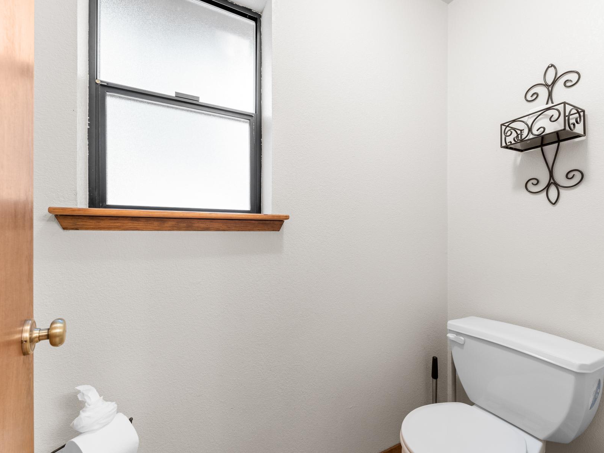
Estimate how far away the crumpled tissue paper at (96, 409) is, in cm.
81.3
